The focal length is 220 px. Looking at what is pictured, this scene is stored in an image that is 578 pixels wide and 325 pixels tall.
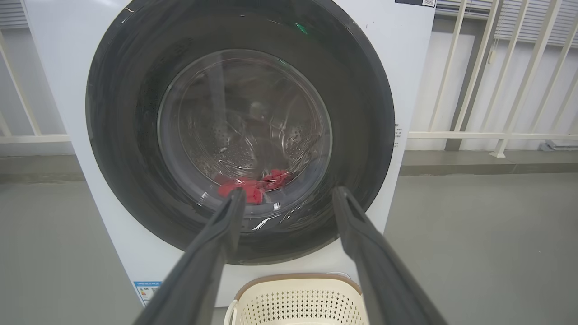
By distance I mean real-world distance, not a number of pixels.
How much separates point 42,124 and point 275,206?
1.306 m

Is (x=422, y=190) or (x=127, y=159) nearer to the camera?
(x=127, y=159)

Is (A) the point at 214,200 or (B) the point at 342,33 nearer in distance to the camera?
(B) the point at 342,33

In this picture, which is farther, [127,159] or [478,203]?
[478,203]

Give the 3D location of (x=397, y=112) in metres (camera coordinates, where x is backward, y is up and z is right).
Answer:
(-0.383, 0.078, 0.189)

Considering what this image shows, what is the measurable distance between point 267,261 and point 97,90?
391 millimetres

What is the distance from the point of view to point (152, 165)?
0.383 metres

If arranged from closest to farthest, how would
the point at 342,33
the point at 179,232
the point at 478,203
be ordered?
the point at 342,33
the point at 179,232
the point at 478,203

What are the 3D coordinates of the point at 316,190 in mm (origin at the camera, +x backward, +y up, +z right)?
(-420, -63, 54)

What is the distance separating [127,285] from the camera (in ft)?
2.036

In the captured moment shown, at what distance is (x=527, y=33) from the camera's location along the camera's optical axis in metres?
1.154

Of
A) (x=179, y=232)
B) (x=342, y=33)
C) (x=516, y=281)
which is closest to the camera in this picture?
(x=342, y=33)

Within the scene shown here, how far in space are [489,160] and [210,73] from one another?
1.724 m

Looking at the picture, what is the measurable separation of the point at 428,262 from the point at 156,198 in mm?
802

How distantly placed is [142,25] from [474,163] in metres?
1.685

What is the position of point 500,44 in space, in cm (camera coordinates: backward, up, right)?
(-123.0, 66.2, 124.1)

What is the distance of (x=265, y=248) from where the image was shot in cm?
42.0

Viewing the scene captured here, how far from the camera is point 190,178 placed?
0.428m

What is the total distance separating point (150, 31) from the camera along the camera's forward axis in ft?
0.922

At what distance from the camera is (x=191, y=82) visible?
0.360 metres

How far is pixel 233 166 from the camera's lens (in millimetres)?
477

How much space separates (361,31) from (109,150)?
0.399m

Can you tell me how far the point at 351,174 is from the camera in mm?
382
